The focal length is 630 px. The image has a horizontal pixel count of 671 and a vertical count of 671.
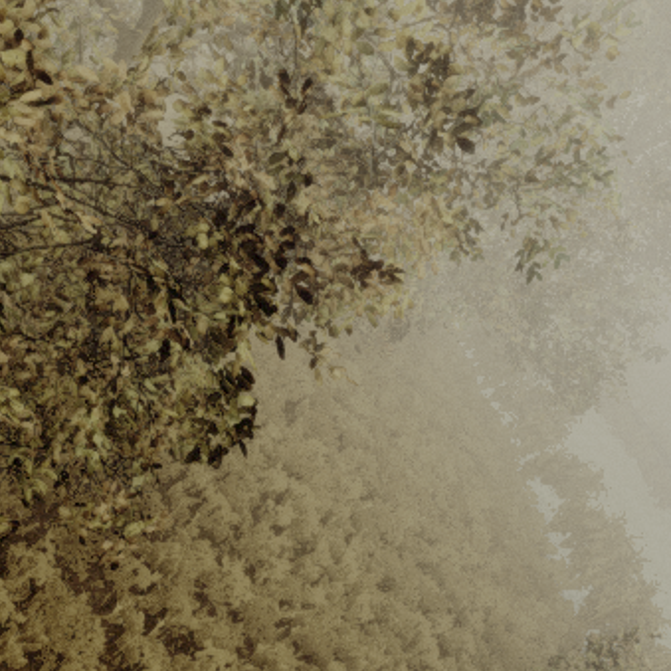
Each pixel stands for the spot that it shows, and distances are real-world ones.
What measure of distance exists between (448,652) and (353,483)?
3.51m

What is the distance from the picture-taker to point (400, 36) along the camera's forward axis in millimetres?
4150

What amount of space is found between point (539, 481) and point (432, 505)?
8.89 metres

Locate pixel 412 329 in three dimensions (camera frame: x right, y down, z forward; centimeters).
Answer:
(231, -24, 2001)

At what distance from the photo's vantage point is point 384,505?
42.2 feet

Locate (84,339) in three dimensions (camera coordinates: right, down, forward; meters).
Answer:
(-2.20, 0.03, 5.33)

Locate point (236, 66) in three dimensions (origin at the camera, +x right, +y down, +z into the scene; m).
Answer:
(-1.54, -4.14, 9.38)

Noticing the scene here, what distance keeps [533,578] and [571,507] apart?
557cm

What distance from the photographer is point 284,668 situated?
859cm

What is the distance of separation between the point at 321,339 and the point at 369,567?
5084mm

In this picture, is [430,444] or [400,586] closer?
[400,586]

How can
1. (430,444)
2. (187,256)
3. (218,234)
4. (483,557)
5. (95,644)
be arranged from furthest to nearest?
(430,444) > (483,557) > (95,644) > (187,256) > (218,234)

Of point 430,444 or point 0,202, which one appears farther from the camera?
point 430,444

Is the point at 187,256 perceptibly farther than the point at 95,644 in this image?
No

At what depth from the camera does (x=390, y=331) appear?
16.0m

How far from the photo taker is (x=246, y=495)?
32.8 feet

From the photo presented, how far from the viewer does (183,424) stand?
19.3 feet

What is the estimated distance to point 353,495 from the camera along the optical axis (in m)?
12.1

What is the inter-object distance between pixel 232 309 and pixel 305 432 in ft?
30.0

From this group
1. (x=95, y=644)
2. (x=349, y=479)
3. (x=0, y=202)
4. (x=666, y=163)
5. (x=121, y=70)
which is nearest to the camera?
(x=0, y=202)

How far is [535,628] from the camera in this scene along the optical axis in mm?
14531

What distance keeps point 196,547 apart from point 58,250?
19.0 ft

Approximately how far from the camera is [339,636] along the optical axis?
10.1 m
